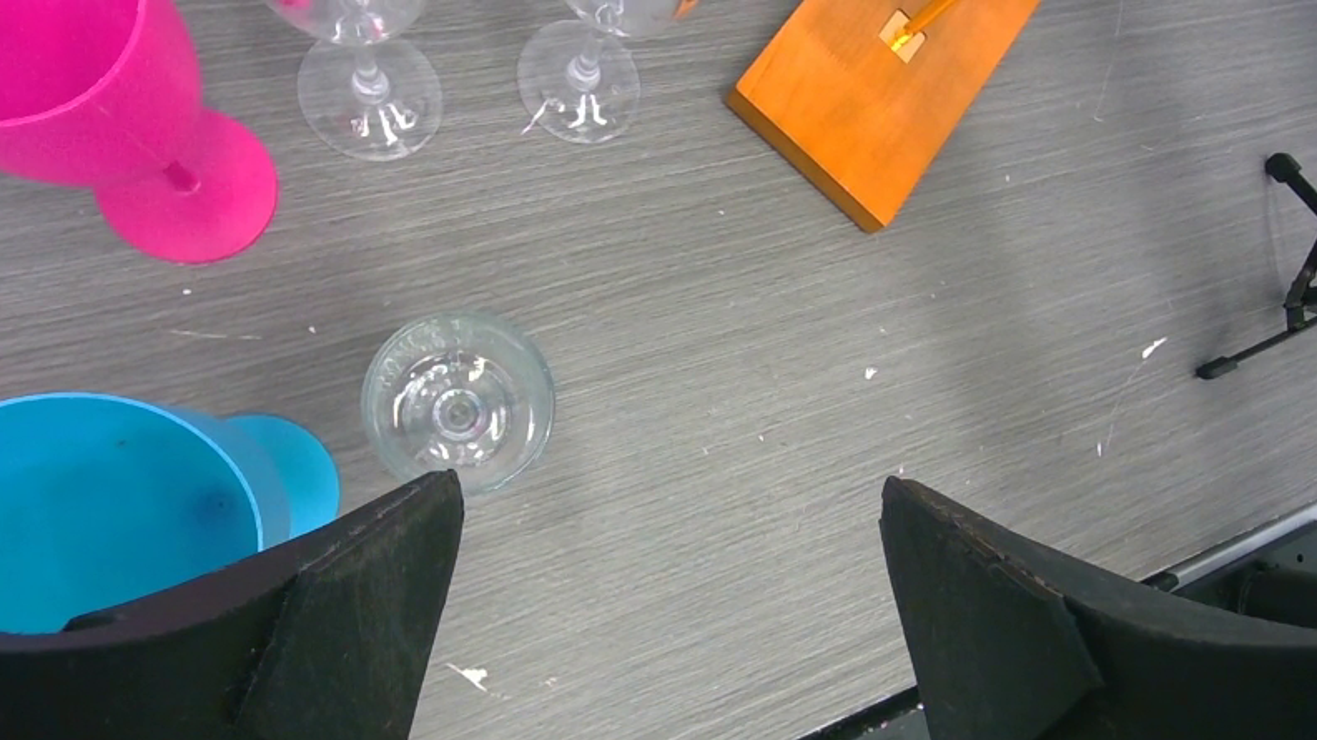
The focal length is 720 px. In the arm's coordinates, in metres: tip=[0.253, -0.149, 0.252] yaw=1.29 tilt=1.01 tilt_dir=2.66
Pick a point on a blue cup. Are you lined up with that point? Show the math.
Blue cup: at (93, 499)
Where the gripper would land if it went straight down: (537, 484)
Error right in the picture ≈ -0.157 m
Error up in the picture ≈ -0.004 m
Picture right, in the arm's axes = (cos(yaw), sin(yaw)) = (cos(1.29), sin(1.29)) = (0.277, 0.961)
Picture up, in the arm's axes = (-sin(yaw), cos(yaw)) = (-0.961, 0.277)
Move = error right × picture right + error up × picture up = -0.157 × (0.277, 0.961) + (-0.004) × (-0.961, 0.277) = (-0.040, -0.152) m
New position = tip + move = (0.253, -0.149) + (-0.040, -0.152) = (0.213, -0.301) m
Length of the move = √((-0.040)² + (-0.152)²) = 0.157 m
Lined up (within 0.02 m)? 0.157 ≥ 0.02, so no
